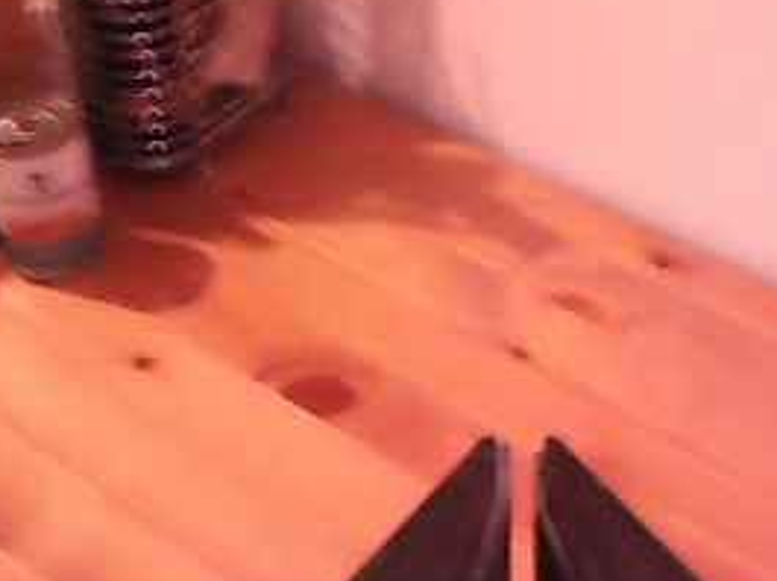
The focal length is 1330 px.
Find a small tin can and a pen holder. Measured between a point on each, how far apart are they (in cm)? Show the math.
Small tin can: at (36, 180), depth ≈ 66.7 cm
Pen holder: at (142, 33), depth ≈ 72.3 cm
Offset across the image ≈ 8.8 cm
Depth offset = 72.3 - 66.7 = 5.6 cm
Distance = sqrt(offset across the image^2 + depth offset^2) = sqrt(8.8^2 + 5.6^2) = 10.4 cm
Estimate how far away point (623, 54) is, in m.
0.724
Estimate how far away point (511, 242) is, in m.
0.756
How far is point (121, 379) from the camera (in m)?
0.661
